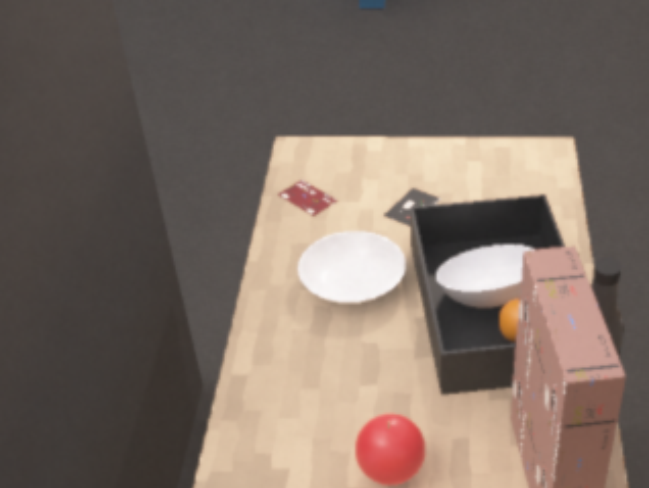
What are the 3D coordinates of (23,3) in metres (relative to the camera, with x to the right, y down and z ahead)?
(-0.370, -0.296, 1.296)

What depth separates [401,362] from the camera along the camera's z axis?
4.284ft

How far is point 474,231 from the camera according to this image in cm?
147.2

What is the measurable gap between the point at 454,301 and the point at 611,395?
48.6 cm

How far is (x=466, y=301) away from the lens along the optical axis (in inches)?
51.82

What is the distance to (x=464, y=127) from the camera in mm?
2889

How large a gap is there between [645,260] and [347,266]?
119.4 centimetres

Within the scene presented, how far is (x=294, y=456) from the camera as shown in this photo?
1.200 m

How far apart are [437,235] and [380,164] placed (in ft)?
0.761

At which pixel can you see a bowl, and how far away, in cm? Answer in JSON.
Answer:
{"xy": [484, 274], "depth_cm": 141.4}

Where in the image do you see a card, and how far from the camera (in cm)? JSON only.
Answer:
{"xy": [307, 197], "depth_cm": 160.0}

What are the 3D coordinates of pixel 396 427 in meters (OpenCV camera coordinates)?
(0.082, 0.208, 1.123)

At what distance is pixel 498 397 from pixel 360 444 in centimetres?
21.7

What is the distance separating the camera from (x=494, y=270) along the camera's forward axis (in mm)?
1413

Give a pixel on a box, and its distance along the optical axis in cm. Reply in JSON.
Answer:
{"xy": [564, 397], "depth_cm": 90.8}

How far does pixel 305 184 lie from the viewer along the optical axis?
5.334 feet

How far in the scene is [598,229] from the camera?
8.168 ft
